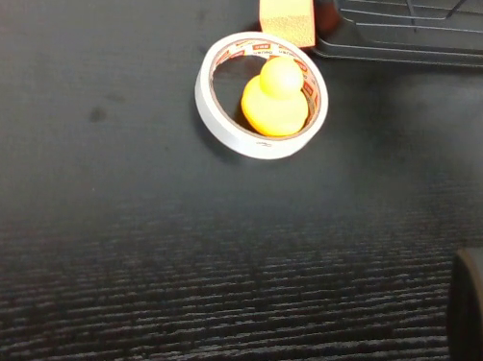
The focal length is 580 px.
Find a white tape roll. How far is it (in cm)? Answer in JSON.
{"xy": [257, 44], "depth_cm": 43.8}
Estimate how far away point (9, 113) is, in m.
0.36
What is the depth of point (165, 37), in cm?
42.2
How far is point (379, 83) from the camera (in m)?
0.47
